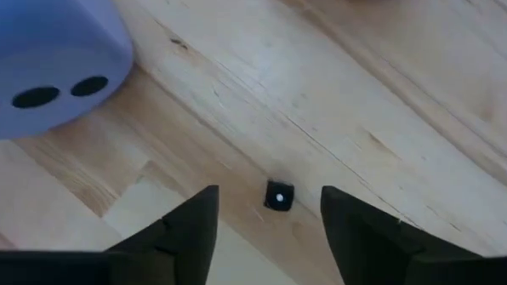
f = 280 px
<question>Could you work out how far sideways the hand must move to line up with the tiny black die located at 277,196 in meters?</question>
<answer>right: 0.006</answer>
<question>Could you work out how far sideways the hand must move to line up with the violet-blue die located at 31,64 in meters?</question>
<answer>left: 0.082</answer>
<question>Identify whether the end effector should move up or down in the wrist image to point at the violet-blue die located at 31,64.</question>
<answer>up</answer>
